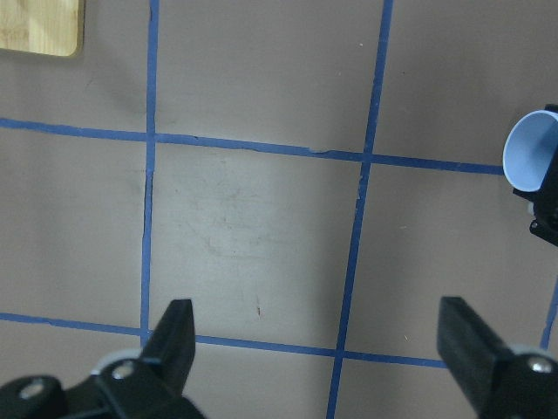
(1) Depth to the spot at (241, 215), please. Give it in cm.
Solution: 46.5 cm.
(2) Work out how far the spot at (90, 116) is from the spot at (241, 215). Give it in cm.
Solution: 19.8 cm.
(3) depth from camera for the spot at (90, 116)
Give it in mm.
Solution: 449 mm.
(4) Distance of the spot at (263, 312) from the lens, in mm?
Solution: 488 mm.
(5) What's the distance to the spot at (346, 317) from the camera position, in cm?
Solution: 48.6 cm.
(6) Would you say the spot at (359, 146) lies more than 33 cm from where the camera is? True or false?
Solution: True.
